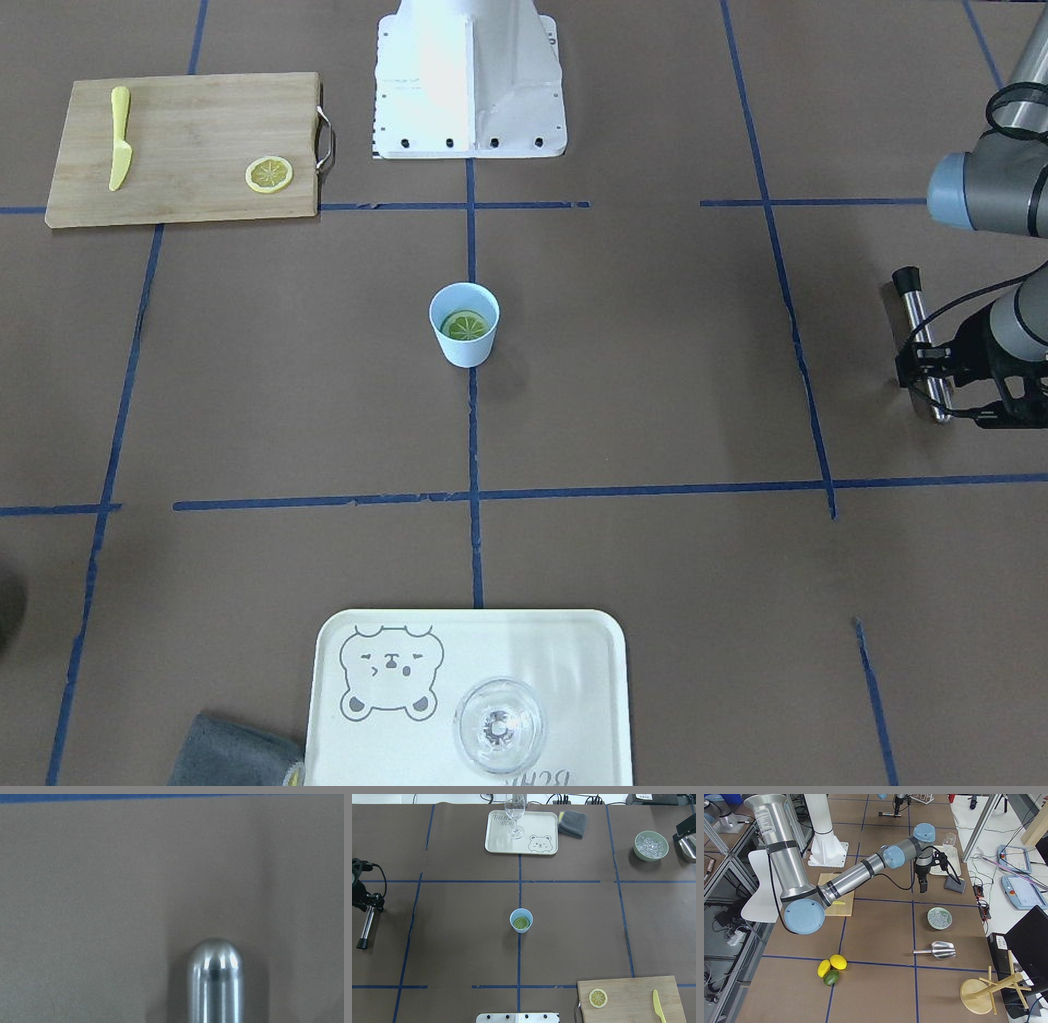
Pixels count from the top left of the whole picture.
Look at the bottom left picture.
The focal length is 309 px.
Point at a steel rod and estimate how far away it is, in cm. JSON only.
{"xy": [215, 988], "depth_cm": 13.0}
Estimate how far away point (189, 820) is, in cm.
13.4
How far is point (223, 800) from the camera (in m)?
0.13
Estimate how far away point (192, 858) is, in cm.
13.7
